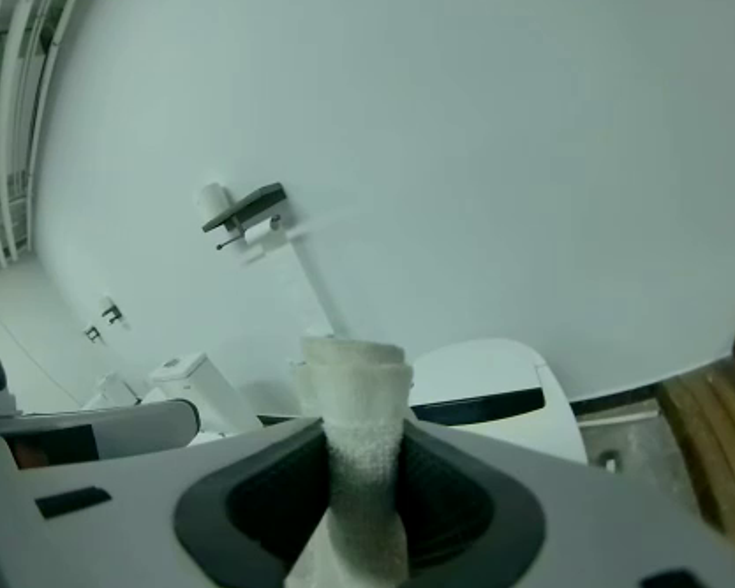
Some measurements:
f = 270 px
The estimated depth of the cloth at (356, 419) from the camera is 9.1 centimeters.
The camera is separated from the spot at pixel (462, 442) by 8.1 centimeters.
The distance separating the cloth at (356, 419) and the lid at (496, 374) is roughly 52.5 centimeters.
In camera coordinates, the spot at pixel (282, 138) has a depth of 62.5 centimeters.
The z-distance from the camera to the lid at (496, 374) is 52.0 centimeters.
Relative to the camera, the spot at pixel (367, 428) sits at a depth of 9.0 centimeters.
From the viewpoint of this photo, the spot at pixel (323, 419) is 9.7 centimeters away.
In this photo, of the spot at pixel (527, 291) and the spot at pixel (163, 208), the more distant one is the spot at pixel (163, 208).
